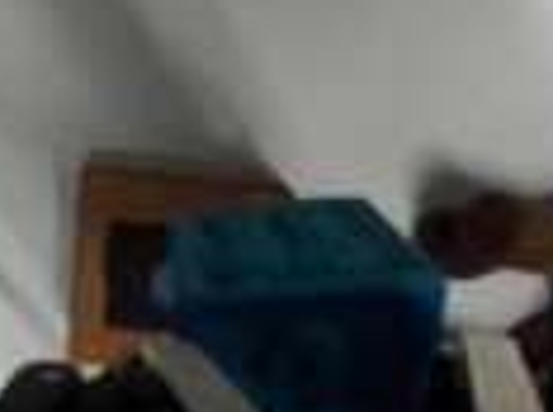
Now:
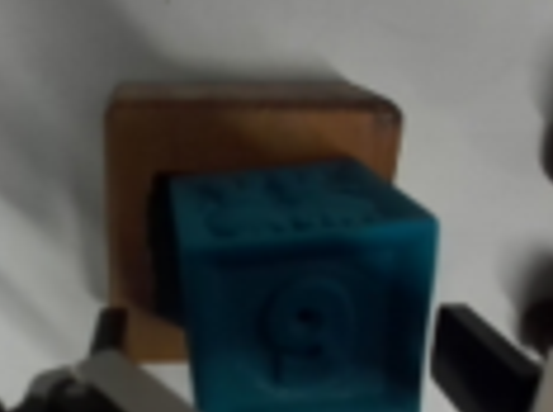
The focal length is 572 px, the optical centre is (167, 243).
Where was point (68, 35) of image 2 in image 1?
[60, 111]
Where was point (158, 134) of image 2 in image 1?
[117, 195]
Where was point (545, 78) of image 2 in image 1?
[414, 179]
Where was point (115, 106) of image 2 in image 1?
[89, 169]
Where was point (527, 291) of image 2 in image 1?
hidden
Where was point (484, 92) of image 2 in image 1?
[368, 185]
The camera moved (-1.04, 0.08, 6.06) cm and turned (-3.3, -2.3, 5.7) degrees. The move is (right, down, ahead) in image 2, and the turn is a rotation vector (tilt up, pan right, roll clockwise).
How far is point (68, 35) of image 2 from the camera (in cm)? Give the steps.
In image 1: (60, 111)
Lens distortion: small
With the camera's turn undone = (60, 111) rotated by (3.3, 2.3, -5.7) degrees = (68, 87)
Parallax in y = 87 − 35 = 52 px
Pixels from centre = 87 − 243 = -156 px
Depth = (focal length × move down − pixels from centre × move ahead) / parallax = (572 × 0.08 − (-156) × 6.06) / 52 = (45.76 − (-945.36)) / 52 = 991.12 / 52 = 19.1 cm
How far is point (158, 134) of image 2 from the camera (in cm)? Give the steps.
In image 1: (117, 195)
Lens distortion: small
With the camera's turn undone = (117, 195) rotated by (3.3, 2.3, -5.7) degrees = (134, 166)
Parallax in y = 166 − 134 = 32 px
Pixels from centre = 166 − 243 = -77 px
Depth = (focal length × move down − pixels from centre × move ahead) / parallax = (572 × 0.08 − (-77) × 6.06) / 32 = (45.76 − (-466.62)) / 32 = 512.38 / 32 = 16.0 cm
